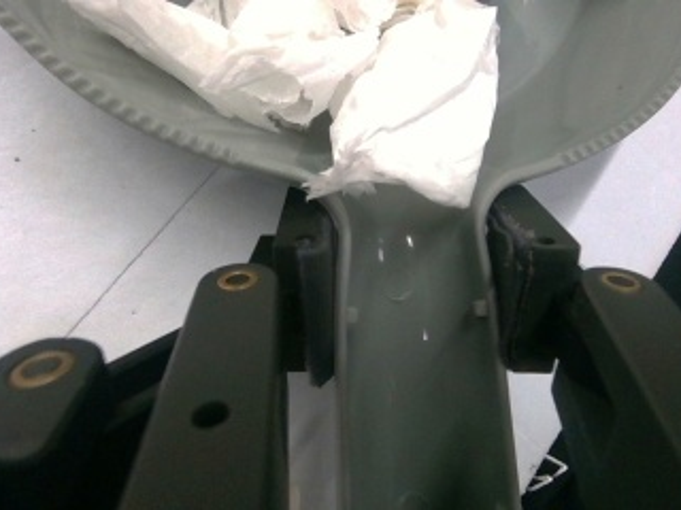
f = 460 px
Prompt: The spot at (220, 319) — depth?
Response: Around 0.070 meters.

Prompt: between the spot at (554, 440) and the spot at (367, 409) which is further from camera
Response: The spot at (554, 440).

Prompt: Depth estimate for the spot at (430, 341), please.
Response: Around 0.089 meters.

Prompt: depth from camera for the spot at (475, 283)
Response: Around 0.087 meters.

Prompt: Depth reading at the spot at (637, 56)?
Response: Around 0.103 meters.

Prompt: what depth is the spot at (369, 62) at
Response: Around 0.095 meters.

